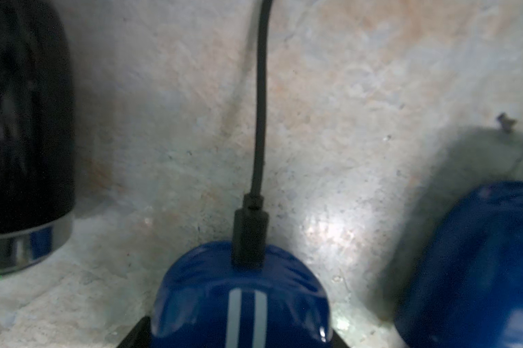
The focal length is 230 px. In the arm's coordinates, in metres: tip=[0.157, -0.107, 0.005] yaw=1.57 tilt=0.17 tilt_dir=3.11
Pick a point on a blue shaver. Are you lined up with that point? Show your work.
Blue shaver: pixel (240, 302)
Spot straight below the gripper: (230, 322)
Gap right in the picture ≈ 0.003 m
Gap up in the picture ≈ 0.033 m
Picture right, in the arm's axes = (cos(yaw), sin(yaw)) = (cos(1.57), sin(1.57)) = (0.001, 1.000)
Picture up, in the arm's axes = (-sin(yaw), cos(yaw)) = (-1.000, 0.001)
Move = gap right × picture right + gap up × picture up = 0.003 × (0.001, 1.000) + 0.033 × (-1.000, 0.001) = (-0.033, 0.003) m
Target = tip + move = (0.157, -0.107) + (-0.033, 0.003) = (0.124, -0.104) m
Length of the move = √((-0.033)² + 0.003²) = 0.033 m
Lined up (within 0.02 m)? 0.033 ≥ 0.02, so no
